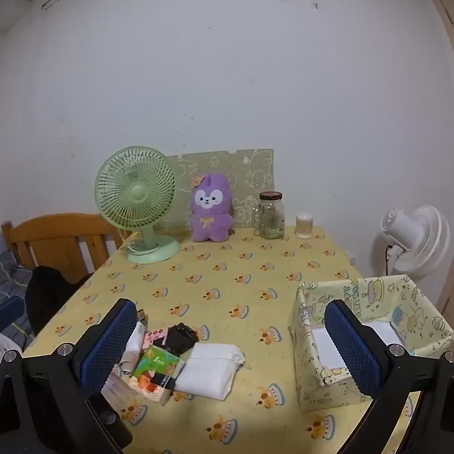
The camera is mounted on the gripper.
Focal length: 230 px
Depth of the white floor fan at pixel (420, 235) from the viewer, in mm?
585 mm
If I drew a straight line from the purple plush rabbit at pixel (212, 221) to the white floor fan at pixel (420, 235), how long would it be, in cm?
73.1 cm
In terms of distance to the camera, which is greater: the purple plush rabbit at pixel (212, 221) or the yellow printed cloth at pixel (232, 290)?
the purple plush rabbit
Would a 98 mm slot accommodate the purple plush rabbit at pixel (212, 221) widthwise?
no
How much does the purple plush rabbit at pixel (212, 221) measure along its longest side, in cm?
22.5 cm
